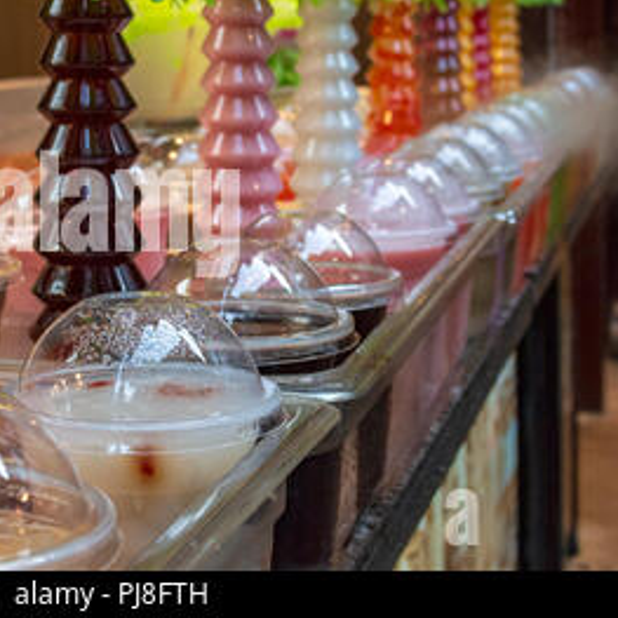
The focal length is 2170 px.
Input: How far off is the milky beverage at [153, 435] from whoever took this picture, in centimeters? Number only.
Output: 76.8
